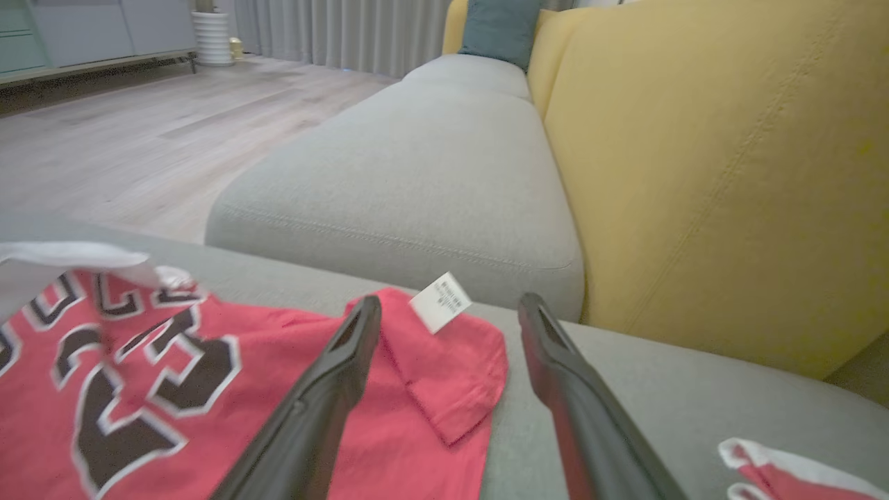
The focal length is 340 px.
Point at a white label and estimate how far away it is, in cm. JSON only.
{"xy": [439, 301], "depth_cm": 21.4}
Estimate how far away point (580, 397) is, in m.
0.072
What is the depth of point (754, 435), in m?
0.238
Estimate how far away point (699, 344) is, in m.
0.396
